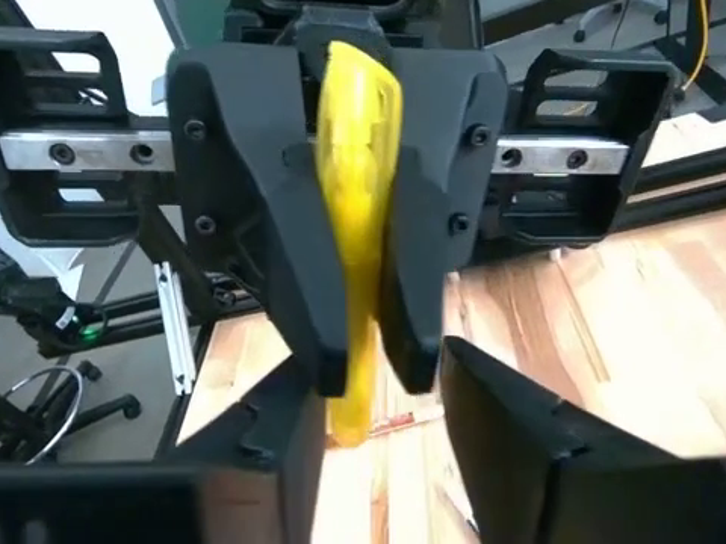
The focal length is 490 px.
Looking at the wrist feed, should the fingers be moved up or down to point at the yellow marker at (360, 97)?
=> Up
From the jaws, how far left or right is the yellow marker at (360, 97), in millimeters?
=> 7 mm left
